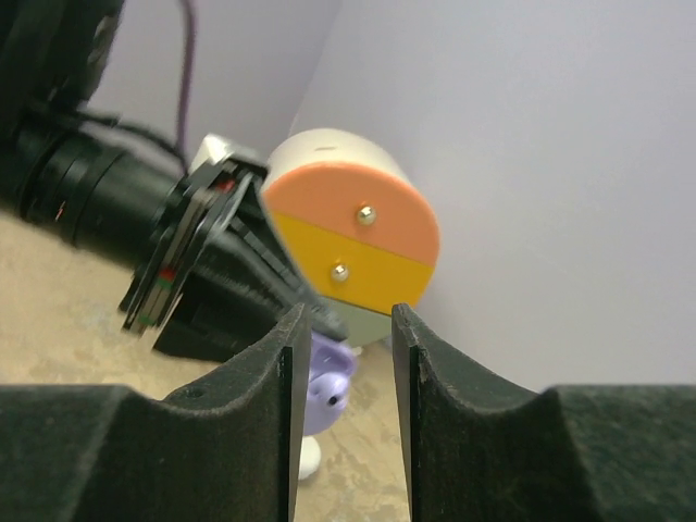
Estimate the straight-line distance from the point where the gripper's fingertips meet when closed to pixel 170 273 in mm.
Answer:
90

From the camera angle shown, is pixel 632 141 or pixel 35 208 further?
pixel 632 141

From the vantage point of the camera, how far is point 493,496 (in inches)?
1.98

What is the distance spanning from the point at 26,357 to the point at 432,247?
41.9 cm

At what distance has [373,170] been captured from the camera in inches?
17.59

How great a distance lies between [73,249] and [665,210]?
514mm

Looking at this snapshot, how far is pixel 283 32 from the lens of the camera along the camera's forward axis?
2.220ft

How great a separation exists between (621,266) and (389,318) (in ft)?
0.87

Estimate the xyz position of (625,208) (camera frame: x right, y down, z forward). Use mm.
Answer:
(293, -63, 458)

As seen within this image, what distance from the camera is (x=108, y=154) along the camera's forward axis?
0.20 metres

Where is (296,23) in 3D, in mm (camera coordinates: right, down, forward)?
(-95, -392, 681)

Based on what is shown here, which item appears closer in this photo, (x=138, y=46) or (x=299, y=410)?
(x=299, y=410)

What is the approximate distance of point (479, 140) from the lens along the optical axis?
1.850ft

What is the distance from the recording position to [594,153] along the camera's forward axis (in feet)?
1.55

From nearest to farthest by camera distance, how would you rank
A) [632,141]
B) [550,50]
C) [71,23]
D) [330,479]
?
1. [71,23]
2. [330,479]
3. [632,141]
4. [550,50]

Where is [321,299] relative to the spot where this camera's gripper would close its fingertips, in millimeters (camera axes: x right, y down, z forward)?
(-16, 1, 72)

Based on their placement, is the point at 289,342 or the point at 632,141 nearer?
the point at 289,342

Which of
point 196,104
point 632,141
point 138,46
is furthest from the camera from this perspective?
point 196,104

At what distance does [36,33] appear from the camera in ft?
0.54

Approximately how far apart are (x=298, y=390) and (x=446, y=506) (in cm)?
4.5

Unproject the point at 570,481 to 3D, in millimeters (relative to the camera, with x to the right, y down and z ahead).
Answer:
(17, 17, 33)

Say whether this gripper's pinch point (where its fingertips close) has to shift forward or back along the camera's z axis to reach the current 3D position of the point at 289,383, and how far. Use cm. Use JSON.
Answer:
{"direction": "back", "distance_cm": 5.7}

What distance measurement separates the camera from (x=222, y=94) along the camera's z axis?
2.214ft

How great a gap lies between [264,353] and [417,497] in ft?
0.15

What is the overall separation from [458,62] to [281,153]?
27.4 centimetres

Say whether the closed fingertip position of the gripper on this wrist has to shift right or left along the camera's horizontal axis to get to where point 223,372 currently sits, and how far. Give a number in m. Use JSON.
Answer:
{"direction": "left", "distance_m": 0.026}

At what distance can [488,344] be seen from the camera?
22.45 inches
